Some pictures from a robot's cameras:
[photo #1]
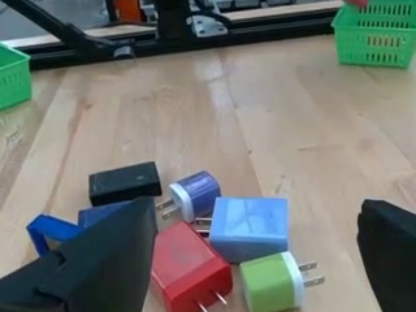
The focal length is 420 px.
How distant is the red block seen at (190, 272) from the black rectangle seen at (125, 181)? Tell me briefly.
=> About 0.131 m, straight-line.
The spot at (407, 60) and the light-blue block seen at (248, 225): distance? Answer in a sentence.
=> It's about 0.377 m.
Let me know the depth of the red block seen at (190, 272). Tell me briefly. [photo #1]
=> 0.268 m or so.
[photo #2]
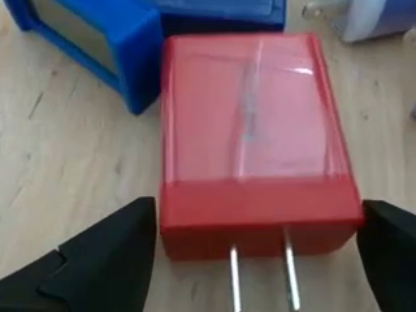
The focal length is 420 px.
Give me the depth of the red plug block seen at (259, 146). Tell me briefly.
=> Around 0.099 m.
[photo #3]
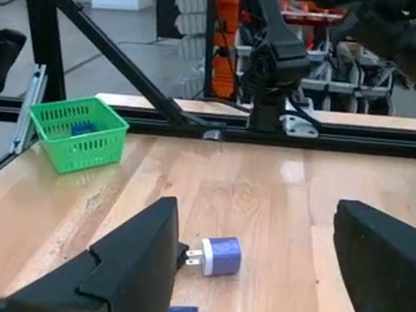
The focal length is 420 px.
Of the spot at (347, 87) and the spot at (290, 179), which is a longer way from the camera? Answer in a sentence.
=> That would be the spot at (347, 87).
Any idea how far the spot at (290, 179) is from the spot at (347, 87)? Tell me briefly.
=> Roughly 1.786 m in a straight line.
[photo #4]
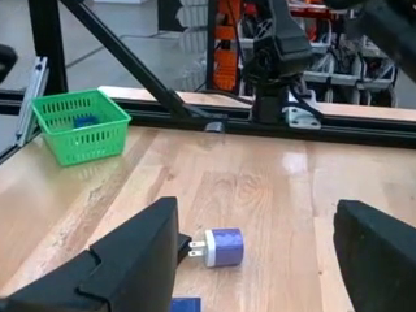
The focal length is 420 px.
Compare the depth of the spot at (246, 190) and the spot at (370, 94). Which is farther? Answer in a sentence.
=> That would be the spot at (370, 94).
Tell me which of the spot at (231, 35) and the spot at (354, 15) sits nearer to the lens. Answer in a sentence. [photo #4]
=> The spot at (354, 15) is closest.
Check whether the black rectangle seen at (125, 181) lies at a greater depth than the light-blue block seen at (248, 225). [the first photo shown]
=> Yes
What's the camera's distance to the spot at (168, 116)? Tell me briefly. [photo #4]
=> 0.698 m from the camera.
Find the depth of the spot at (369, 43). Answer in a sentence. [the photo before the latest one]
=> It's 0.483 m away.
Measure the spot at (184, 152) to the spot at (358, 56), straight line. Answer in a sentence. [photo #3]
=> It comes to 1.799 m.
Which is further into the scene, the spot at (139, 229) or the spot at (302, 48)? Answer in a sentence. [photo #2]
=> The spot at (302, 48) is the farther one.
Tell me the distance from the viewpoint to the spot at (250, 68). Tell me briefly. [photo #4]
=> Looks like 0.642 m.
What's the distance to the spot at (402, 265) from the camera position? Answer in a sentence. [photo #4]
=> That's 0.073 m.
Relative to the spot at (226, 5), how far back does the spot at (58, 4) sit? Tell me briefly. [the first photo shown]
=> 1.292 m behind.
